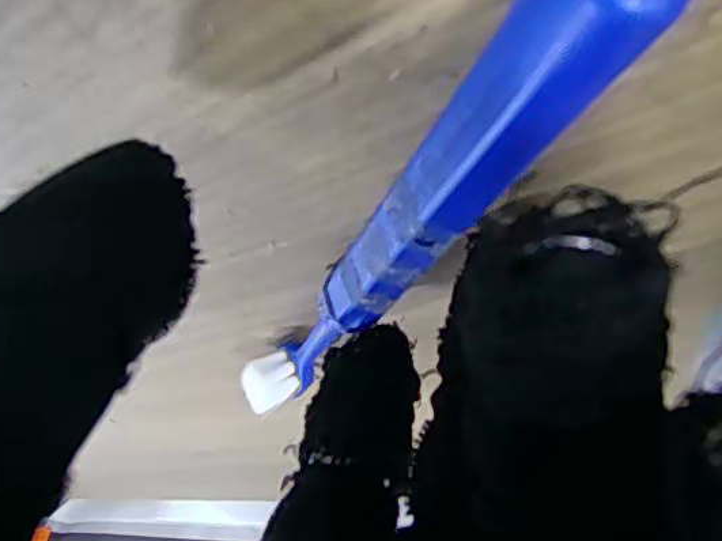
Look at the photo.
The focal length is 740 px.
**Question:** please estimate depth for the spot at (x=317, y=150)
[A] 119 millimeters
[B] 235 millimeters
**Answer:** A

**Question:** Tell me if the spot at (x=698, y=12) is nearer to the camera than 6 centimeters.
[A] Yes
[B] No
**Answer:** B

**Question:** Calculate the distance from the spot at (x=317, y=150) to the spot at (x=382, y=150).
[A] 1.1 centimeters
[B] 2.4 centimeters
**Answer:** A

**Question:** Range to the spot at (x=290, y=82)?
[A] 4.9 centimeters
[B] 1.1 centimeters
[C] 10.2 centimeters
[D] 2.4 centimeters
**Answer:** C

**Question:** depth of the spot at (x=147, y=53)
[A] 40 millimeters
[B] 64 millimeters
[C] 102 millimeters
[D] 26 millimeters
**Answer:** C

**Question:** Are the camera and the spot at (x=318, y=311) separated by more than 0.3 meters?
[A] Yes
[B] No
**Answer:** B

